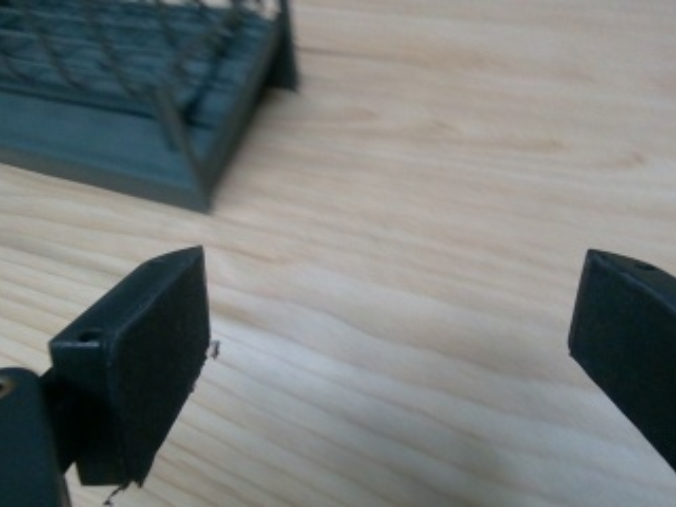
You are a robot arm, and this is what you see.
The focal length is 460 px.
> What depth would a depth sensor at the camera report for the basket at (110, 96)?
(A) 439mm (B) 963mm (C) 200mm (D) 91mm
C
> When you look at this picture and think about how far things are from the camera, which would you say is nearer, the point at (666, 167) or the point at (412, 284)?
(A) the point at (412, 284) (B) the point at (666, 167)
A
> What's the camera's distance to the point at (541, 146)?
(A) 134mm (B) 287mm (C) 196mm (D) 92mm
C
